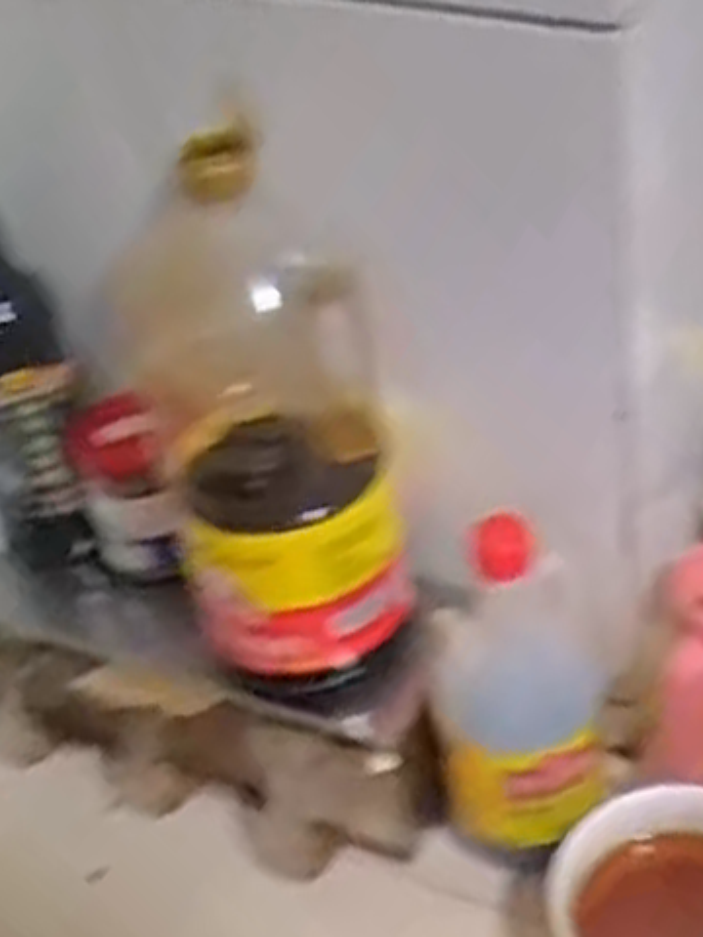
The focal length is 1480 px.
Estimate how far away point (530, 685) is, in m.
0.70
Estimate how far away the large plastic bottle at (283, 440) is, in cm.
69.3
